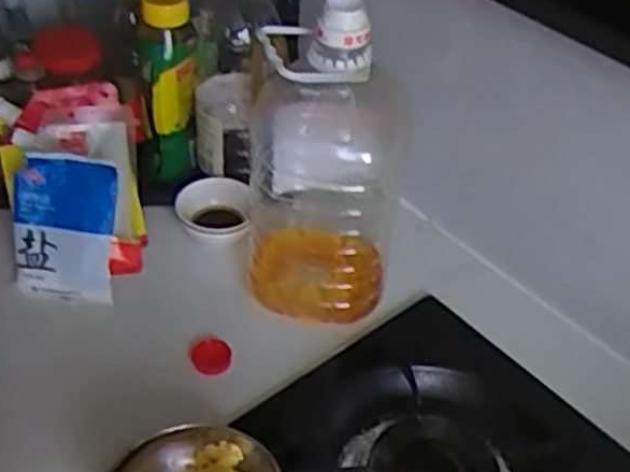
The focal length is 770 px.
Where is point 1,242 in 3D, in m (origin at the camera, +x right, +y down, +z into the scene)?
(-0.426, 0.009, 1.042)

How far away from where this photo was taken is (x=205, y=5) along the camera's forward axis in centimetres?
97.6

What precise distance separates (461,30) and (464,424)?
0.504 m

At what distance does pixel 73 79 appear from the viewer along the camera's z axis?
3.333 ft

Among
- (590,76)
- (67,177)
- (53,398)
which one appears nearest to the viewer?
(67,177)

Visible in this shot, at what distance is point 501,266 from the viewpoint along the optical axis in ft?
3.469

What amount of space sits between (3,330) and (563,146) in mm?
845

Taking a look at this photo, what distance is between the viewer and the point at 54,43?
1.094 m

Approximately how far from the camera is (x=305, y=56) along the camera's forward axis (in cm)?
71.1

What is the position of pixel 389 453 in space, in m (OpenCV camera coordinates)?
(0.069, 0.200, 0.701)

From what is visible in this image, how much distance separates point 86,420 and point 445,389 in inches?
27.82

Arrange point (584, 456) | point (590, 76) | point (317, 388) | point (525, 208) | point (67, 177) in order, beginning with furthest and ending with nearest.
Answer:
1. point (525, 208)
2. point (590, 76)
3. point (67, 177)
4. point (317, 388)
5. point (584, 456)

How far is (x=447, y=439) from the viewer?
0.727 meters

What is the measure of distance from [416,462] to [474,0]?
21.82 inches

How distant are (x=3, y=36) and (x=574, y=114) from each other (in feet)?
2.533

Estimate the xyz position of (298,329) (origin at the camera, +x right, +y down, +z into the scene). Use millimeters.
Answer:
(-25, 138, 1130)

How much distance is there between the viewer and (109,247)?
895 mm

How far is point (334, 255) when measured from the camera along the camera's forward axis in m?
0.824

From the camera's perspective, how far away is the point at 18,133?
90.4 centimetres

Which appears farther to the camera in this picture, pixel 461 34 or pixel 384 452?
pixel 461 34

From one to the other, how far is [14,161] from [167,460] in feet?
1.457

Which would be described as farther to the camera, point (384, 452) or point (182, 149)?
point (182, 149)

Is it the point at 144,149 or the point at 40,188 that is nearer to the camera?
the point at 40,188
